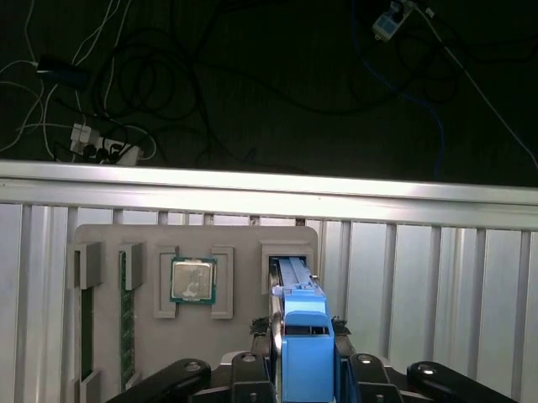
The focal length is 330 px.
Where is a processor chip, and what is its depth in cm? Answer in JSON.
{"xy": [192, 280], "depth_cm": 26.5}
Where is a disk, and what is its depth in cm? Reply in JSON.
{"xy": [308, 358], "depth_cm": 12.9}
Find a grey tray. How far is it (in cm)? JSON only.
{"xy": [243, 239], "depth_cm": 27.8}
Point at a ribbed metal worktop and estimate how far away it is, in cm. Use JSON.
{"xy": [421, 277], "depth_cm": 28.6}
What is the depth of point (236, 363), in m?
0.106
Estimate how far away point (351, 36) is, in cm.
109.7
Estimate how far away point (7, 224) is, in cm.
28.3
